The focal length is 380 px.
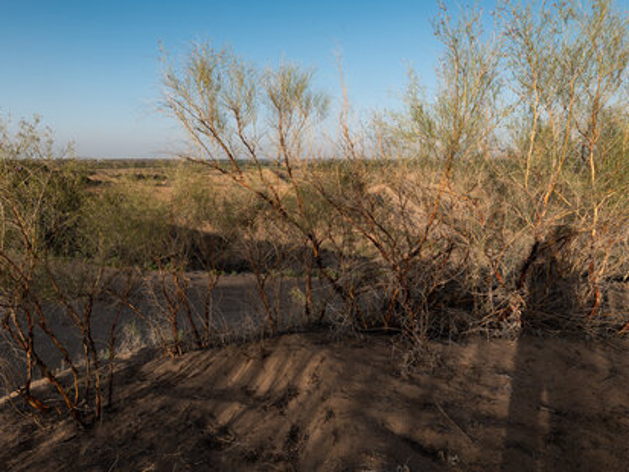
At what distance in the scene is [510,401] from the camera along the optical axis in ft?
11.9

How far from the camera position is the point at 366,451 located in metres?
3.06

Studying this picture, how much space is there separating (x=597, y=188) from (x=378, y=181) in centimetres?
226

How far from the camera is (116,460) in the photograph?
3.07m

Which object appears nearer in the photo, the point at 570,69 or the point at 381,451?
the point at 381,451

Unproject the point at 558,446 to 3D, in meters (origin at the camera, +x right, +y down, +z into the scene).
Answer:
(1.84, 1.63, 3.19)

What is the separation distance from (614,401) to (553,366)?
0.52m

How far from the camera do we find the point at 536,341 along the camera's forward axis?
4.49 m

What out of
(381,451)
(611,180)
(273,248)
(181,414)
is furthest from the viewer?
(273,248)

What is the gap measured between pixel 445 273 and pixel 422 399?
1895 millimetres

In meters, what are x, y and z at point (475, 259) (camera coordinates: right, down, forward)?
(1.87, 0.29, 4.87)

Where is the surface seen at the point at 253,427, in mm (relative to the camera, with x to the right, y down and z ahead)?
(-581, 1768, 3438)

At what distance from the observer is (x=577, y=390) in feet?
12.4

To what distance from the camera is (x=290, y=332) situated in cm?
500

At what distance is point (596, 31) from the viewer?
421 cm

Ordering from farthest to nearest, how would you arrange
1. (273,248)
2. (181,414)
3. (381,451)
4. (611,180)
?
(273,248), (611,180), (181,414), (381,451)

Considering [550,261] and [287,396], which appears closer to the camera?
[287,396]

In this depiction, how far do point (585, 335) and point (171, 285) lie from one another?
6995 mm

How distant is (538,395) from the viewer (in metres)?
3.71

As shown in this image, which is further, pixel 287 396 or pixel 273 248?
pixel 273 248

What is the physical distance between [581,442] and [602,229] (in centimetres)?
247

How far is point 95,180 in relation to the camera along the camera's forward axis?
972 centimetres

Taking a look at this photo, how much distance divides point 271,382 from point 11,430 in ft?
9.04
